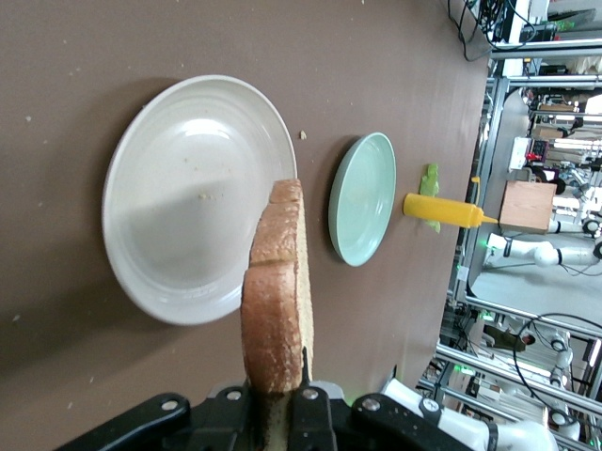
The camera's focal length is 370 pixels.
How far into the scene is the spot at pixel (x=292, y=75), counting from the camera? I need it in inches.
It's 14.9 in away.
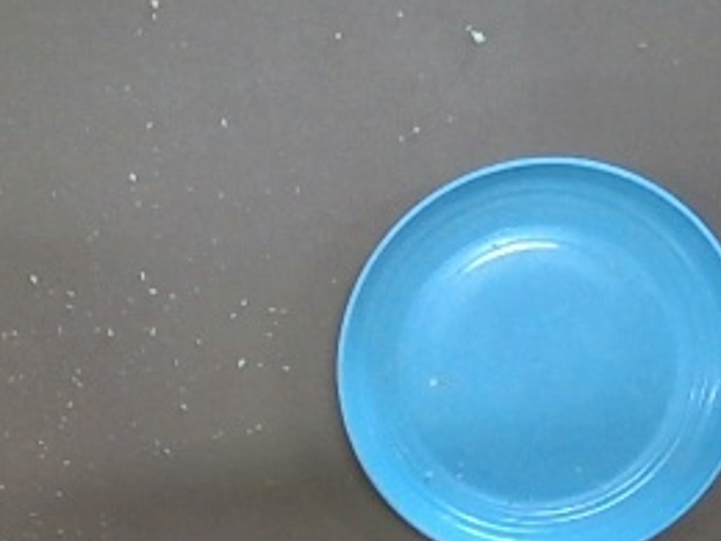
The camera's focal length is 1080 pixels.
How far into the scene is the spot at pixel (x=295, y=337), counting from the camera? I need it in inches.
It's 21.1 in away.
